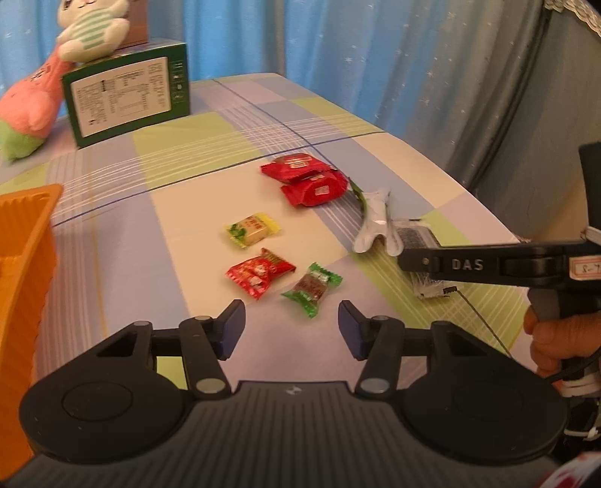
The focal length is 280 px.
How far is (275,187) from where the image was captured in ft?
1.000

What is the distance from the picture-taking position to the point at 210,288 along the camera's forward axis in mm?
211

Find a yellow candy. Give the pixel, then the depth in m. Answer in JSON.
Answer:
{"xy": [252, 230], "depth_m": 0.243}

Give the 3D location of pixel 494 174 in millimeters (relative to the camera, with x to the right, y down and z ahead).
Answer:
(913, -281, 999)

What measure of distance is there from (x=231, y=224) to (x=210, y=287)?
0.232ft

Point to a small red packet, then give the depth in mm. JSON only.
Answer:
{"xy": [259, 273], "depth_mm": 206}

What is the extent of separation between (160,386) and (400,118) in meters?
1.117

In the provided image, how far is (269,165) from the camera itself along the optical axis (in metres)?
0.309

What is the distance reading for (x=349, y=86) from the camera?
0.763 metres

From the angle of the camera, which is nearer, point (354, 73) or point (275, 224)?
point (275, 224)

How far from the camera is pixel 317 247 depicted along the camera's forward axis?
0.830 ft

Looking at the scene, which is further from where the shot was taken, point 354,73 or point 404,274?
point 354,73

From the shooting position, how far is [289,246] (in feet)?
0.821

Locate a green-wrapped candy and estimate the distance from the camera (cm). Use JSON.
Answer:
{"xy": [312, 288], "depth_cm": 20.6}

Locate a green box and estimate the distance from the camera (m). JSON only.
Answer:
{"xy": [127, 95], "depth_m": 0.330}

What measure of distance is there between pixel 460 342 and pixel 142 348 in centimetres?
10.3

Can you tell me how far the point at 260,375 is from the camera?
0.554 ft

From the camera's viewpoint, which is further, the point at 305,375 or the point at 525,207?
the point at 525,207

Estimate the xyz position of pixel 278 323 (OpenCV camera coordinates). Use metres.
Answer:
(-0.010, 0.063, 0.198)

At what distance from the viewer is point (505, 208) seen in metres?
0.926

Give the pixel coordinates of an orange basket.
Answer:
[22, 262]

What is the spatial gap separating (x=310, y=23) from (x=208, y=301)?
78.8cm
